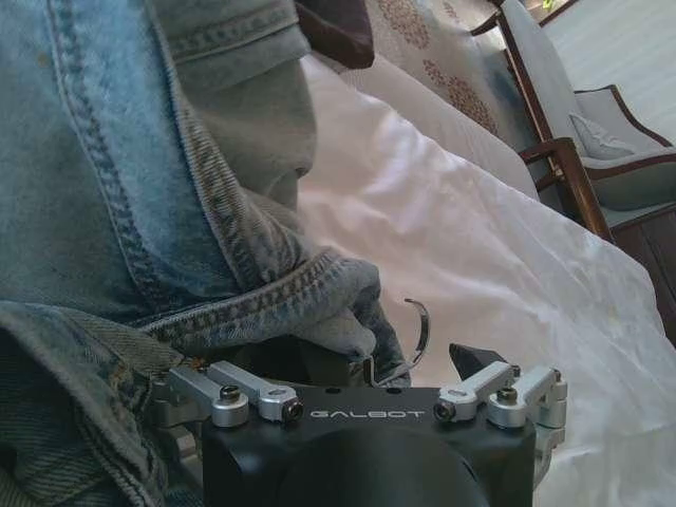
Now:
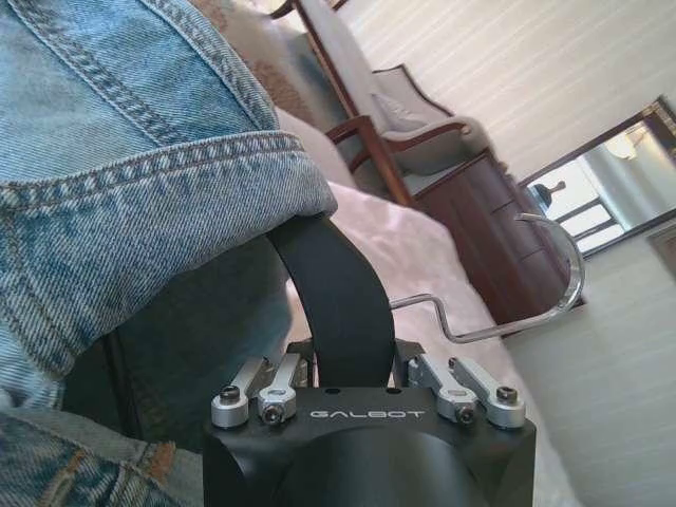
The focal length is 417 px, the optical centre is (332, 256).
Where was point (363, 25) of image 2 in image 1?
[572, 42]
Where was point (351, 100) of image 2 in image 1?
[546, 121]
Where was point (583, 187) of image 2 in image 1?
out of view
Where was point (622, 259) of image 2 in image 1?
out of view
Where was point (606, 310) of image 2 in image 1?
out of view
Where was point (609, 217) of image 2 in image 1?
out of view
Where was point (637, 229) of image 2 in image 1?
out of view
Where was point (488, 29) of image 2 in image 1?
out of view
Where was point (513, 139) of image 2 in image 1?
out of view
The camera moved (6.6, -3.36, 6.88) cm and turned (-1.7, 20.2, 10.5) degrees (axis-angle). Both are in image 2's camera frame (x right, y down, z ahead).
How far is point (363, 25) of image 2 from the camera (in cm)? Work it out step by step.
Same point in image 1: (572, 42)
Lens distortion: small
With the camera's turn undone = (572, 42) rotated by (1.7, -20.2, -10.5) degrees = (368, 26)
Shift in x = 368 - 363 = 5 px, too small to triangulate
Depth ~ 382.8 cm
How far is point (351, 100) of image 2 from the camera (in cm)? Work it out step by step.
Same point in image 1: (546, 121)
Lens distortion: small
With the camera's turn undone = (546, 121) rotated by (1.7, -20.2, -10.5) degrees = (359, 100)
Shift in x = 359 - 351 = 8 px, too small to triangulate
Depth ~ 294.7 cm
